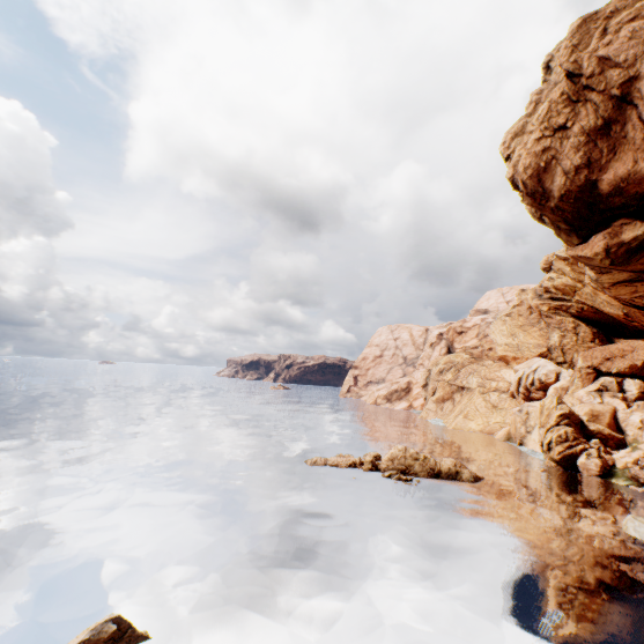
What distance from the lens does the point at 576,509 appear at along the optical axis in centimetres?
3054

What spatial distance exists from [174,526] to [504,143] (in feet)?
122

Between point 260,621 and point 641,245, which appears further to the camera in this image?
point 641,245

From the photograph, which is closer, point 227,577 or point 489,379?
point 227,577

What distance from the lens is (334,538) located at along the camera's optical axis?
22.1 m

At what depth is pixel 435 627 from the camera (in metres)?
15.0

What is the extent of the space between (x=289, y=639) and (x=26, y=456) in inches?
1333

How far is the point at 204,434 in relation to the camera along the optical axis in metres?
49.6

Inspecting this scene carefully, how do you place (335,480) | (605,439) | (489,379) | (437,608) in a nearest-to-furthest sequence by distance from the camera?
(437,608) < (335,480) < (605,439) < (489,379)

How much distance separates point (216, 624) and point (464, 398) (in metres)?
71.5

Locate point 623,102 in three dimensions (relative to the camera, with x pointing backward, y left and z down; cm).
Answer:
(-2102, -1617, -1179)

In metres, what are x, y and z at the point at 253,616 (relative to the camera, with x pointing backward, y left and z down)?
(-14.64, 2.81, 12.00)

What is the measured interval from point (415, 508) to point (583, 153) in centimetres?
2597

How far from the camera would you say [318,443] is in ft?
160

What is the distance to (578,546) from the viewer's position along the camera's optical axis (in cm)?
2369

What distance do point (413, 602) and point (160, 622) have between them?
35.2ft

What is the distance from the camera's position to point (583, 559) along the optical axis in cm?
2206

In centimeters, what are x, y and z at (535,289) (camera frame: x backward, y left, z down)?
(-7381, -4107, -609)

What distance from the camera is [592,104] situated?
885 inches

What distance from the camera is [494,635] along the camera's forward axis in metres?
14.8

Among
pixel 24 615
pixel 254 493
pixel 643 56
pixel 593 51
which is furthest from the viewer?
pixel 254 493

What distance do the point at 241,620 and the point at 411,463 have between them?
25617 mm

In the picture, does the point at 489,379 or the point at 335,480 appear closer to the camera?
the point at 335,480
